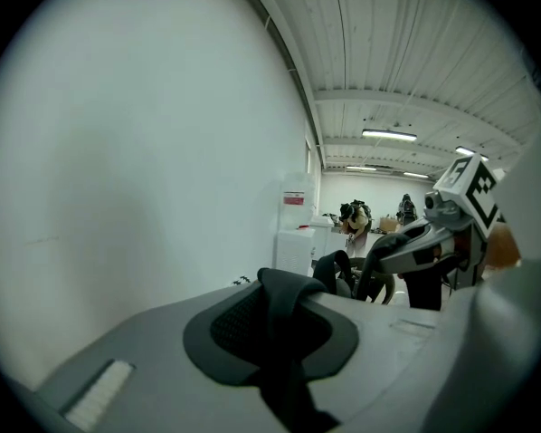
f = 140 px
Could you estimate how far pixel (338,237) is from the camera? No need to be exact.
76 inches, roughly.

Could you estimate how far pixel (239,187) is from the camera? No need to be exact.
27 inches, roughly.

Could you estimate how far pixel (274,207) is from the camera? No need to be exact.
44 inches, roughly.

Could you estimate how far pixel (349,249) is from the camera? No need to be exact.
80 inches, roughly.

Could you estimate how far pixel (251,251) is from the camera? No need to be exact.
33 inches, roughly.

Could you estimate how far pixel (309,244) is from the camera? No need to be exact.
40 inches, roughly.

